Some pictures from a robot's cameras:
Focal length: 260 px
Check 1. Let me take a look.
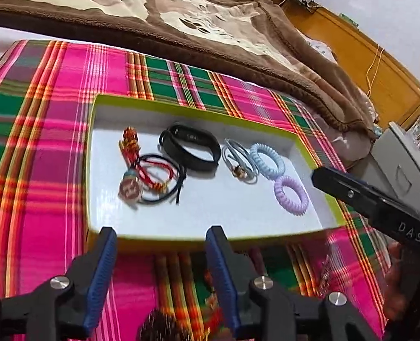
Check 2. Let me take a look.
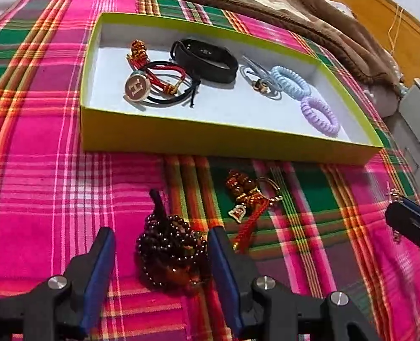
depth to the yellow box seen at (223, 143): 16 cm.
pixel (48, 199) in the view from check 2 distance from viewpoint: 12 cm.
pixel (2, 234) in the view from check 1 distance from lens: 13 cm.
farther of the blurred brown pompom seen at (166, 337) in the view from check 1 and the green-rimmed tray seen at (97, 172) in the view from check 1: The green-rimmed tray.
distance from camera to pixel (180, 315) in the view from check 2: 11 cm.
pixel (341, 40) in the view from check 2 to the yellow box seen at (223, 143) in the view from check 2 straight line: 73 cm.
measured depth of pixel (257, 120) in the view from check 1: 40 cm.
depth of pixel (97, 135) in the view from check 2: 13 cm.
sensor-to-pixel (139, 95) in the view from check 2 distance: 17 cm.
